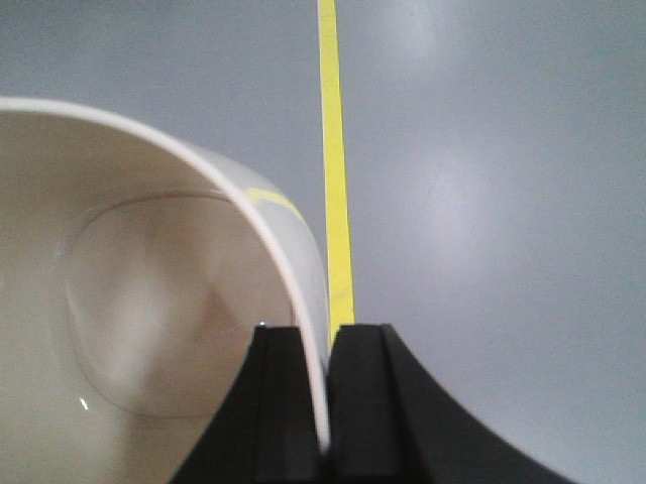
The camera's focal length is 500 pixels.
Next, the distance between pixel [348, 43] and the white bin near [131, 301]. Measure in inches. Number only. 59.3
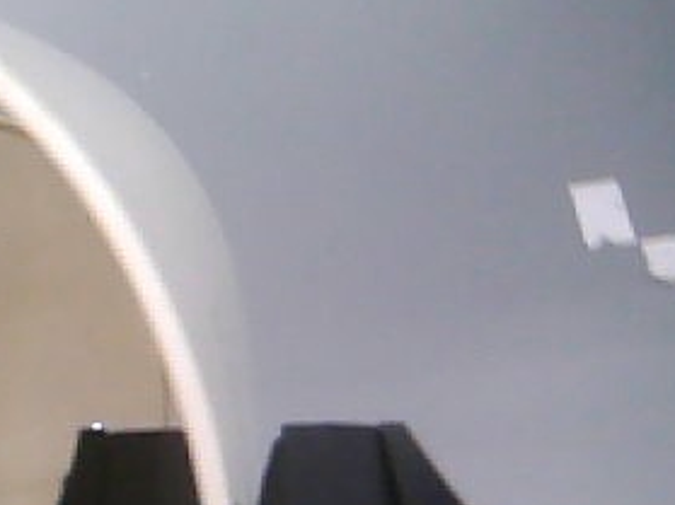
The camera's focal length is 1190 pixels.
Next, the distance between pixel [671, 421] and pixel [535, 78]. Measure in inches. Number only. 15.4
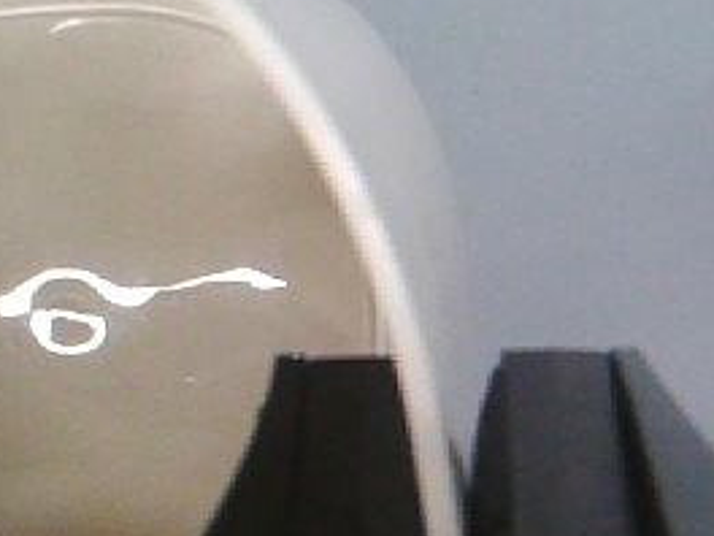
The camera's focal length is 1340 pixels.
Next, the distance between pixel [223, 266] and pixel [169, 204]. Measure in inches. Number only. 0.4
